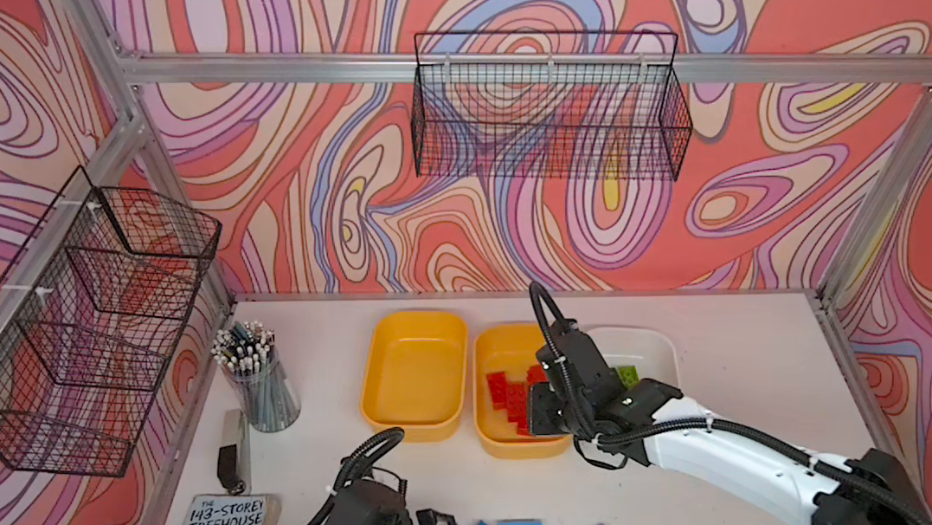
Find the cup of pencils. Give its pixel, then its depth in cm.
(246, 353), 91.5 cm
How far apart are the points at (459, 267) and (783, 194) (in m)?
0.608
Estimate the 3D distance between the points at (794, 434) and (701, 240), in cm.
39.7
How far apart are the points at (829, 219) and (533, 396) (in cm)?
74.4
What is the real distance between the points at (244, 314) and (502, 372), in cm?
55.8
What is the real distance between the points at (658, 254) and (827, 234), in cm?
31.3
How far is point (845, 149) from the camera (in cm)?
106.5
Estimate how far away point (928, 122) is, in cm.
98.8
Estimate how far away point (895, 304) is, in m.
1.092
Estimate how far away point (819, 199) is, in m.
1.137
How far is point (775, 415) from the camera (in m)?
1.067
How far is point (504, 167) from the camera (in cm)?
109.6
